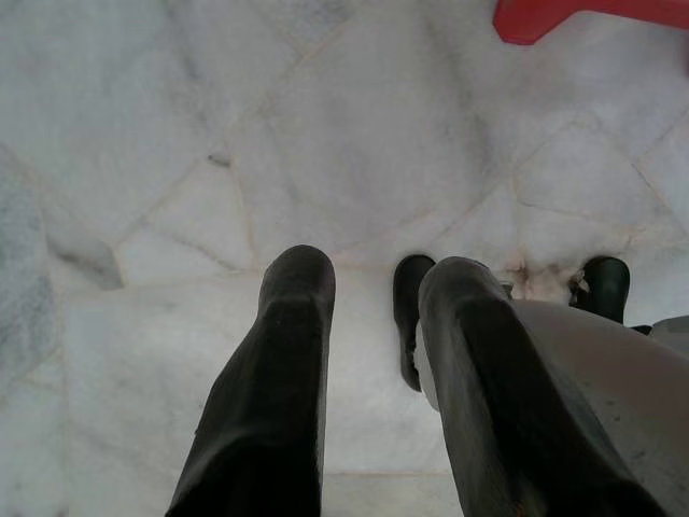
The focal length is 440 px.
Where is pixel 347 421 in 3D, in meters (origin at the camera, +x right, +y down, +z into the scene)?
(-0.006, 0.242, 0.660)

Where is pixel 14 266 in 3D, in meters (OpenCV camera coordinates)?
(-0.493, 0.008, 0.635)

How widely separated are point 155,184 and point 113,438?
1.287 ft

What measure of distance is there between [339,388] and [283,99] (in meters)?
0.43

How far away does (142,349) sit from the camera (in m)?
0.65

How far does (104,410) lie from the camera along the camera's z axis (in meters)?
0.66

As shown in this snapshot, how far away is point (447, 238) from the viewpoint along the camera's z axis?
633mm

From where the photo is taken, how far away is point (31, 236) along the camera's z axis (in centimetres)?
63.2

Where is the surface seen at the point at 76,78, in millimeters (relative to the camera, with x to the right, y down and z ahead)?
(-387, -258, 611)

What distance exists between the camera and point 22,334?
644mm

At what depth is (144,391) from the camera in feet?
2.16

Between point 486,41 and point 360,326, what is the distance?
1.439ft

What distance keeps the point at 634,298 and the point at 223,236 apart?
61.0 cm

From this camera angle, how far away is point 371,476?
670mm

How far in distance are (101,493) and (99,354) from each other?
22.0 cm

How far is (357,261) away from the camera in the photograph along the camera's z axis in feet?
2.09

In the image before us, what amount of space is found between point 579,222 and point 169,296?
23.96 inches

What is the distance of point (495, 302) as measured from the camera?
0.08 m
